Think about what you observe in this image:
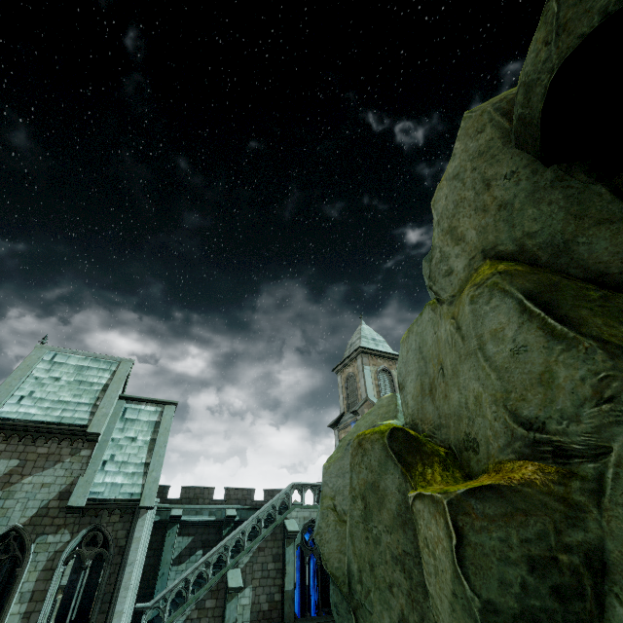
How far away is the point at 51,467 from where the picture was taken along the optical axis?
1549 cm

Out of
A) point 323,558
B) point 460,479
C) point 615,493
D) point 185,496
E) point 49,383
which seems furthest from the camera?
point 185,496

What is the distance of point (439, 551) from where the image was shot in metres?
2.58

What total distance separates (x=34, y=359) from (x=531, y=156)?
81.9 ft

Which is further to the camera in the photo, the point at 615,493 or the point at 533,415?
the point at 533,415

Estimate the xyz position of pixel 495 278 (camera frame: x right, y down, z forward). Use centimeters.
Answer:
(218, -39, 368)

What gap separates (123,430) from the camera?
1877 cm

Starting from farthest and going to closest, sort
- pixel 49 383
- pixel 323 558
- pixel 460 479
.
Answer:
pixel 49 383 → pixel 323 558 → pixel 460 479

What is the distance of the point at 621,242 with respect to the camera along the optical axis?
3209mm

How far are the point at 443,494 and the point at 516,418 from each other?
38.3 inches

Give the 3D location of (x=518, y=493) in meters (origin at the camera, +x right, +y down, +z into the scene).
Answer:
(1.58, 1.39, 2.38)

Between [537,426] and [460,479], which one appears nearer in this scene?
[537,426]

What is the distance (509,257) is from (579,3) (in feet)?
8.34

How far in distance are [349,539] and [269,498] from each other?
24.2 meters

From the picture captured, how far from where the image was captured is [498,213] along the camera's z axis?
14.4ft

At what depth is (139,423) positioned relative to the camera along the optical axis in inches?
769

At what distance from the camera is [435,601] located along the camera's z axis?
8.55 feet

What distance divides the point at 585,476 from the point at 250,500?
26.8 metres

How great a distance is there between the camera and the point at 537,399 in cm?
276

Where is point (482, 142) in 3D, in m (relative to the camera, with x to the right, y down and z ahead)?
(2.71, -2.68, 4.95)

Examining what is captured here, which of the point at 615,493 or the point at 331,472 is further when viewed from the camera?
the point at 331,472

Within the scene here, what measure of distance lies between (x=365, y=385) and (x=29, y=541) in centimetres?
2298

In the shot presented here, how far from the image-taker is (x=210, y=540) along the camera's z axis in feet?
62.6
